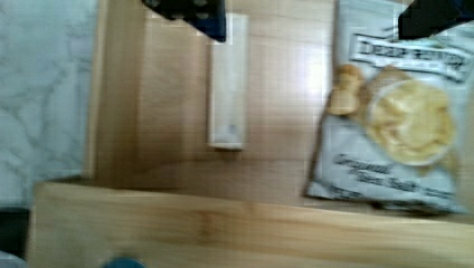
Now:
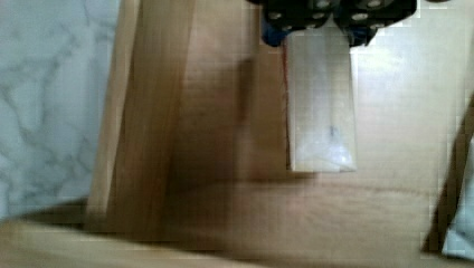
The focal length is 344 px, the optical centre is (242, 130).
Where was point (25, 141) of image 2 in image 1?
[31, 145]
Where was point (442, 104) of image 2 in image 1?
[308, 102]
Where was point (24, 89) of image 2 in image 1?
[28, 109]
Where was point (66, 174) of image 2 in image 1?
[63, 167]
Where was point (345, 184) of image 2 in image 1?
[250, 158]
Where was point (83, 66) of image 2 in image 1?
[70, 90]
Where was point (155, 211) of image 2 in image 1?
[126, 183]
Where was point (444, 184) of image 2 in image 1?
[312, 154]
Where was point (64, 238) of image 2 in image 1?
[71, 188]
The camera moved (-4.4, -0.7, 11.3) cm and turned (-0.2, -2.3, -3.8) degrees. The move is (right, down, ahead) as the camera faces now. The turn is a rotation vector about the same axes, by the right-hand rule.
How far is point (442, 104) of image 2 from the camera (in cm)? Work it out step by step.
In image 1: (308, 102)
Lens distortion: small
With the camera's turn undone = (308, 102) rotated by (0.2, 2.3, 3.8) degrees = (324, 105)
Shift in x = 324 − 442 = -118 px
Pixels from centre = 324 − 242 = 82 px
Depth = (focal length × move right − pixels from centre × move ahead) ÷ shift = (344 × (-4.4) − 82 × 11.3) ÷ (-118) = (-1513.6 − 926.6) ÷ (-118) = -2440.2 ÷ (-118) = 20.7 cm
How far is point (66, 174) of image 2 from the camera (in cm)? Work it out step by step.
In image 1: (63, 167)
Lens distortion: small
With the camera's turn undone = (63, 167) rotated by (0.2, 2.3, 3.8) degrees = (78, 154)
Shift in y = 154 − 174 = -20 px
Pixels from centre = 154 − 130 = 24 px
Depth = (focal length × move down − pixels from centre × move ahead) ÷ shift = (344 × (-0.7) − 24 × 11.3) ÷ (-20) = (-240.8 − 271.2) ÷ (-20) = -512 ÷ (-20) = 25.6 cm
